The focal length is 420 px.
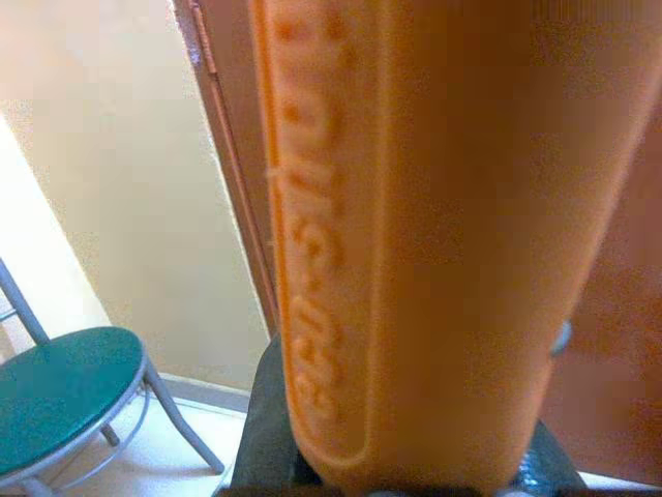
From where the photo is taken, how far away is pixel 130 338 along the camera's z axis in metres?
0.787

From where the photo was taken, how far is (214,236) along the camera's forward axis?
847 mm

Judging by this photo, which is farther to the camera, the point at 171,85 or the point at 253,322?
the point at 253,322

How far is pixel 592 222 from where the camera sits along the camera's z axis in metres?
0.049

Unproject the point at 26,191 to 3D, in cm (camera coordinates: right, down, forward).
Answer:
(-68.9, -13.1, 90.7)

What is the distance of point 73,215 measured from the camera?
945mm

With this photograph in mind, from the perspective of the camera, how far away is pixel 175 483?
2.954 feet

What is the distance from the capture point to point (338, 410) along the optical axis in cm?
6.5

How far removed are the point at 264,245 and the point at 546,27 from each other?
0.796 metres

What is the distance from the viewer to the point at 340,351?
0.060 metres

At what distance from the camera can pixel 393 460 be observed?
0.063m

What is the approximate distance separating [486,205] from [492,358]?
0.021m

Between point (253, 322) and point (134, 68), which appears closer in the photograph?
point (134, 68)

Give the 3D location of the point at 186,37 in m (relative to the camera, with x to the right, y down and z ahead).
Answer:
(-0.232, -0.328, 0.634)

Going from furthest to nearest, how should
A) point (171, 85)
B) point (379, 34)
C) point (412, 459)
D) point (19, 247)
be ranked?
point (19, 247)
point (171, 85)
point (412, 459)
point (379, 34)

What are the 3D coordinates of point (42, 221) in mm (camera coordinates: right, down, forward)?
(-675, -67, 941)

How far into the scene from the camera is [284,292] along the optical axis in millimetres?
65

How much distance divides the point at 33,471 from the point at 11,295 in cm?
37.2

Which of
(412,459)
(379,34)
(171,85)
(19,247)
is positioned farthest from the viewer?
(19,247)

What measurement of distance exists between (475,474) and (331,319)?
33 millimetres

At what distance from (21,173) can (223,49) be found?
601mm

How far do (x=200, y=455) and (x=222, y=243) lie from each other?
0.457 metres

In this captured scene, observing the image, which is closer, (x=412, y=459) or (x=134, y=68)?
(x=412, y=459)
